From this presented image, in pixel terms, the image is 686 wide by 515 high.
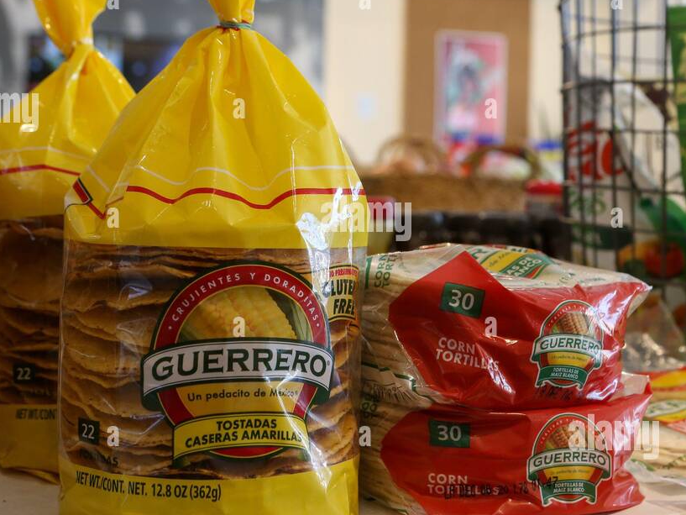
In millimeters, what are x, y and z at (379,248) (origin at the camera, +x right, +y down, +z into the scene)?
(41, -10, 1083)

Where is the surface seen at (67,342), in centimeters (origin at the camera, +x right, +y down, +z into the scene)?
(-16, 5, 56)

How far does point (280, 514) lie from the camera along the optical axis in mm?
533

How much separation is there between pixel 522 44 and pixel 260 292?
578cm

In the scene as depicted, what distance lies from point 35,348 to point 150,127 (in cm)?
20

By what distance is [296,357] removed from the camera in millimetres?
532

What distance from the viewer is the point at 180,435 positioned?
1.72ft

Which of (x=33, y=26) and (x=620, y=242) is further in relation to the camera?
(x=33, y=26)

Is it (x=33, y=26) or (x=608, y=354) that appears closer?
(x=608, y=354)

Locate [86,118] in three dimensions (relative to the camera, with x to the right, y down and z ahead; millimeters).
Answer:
(-185, -101, 701)

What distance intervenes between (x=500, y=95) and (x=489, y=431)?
18.6 ft

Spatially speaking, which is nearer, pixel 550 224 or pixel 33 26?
pixel 550 224

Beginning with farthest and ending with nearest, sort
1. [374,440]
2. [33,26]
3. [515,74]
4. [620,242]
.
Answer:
1. [515,74]
2. [33,26]
3. [620,242]
4. [374,440]

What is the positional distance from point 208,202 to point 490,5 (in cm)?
565

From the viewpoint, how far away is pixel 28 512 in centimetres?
62

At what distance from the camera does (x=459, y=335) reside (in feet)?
1.87

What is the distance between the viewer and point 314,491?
541 millimetres

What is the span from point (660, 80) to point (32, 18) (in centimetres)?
443

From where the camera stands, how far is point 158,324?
52cm

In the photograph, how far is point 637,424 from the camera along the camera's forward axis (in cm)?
62

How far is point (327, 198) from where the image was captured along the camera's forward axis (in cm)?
55

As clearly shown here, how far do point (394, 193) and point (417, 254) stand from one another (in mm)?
986

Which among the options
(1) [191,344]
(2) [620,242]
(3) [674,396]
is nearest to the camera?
(1) [191,344]
